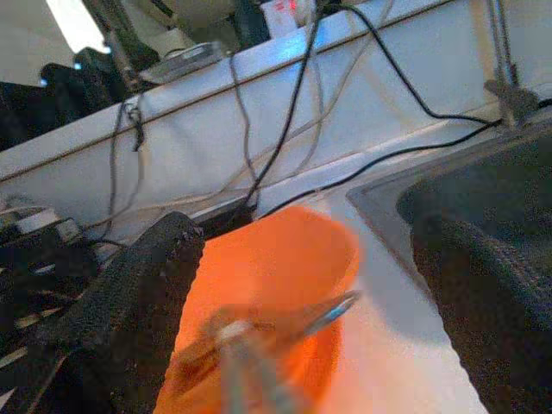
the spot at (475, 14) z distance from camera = 49.1 centimeters
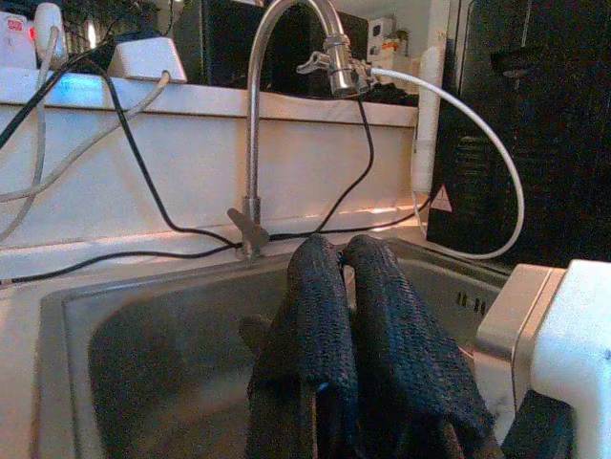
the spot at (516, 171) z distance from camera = 53.8 centimeters
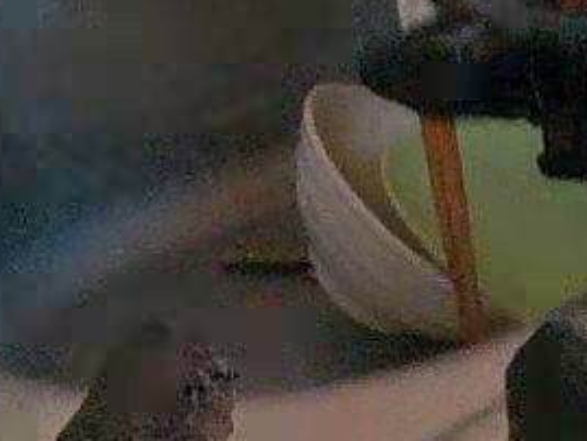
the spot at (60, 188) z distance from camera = 47.6 centimeters
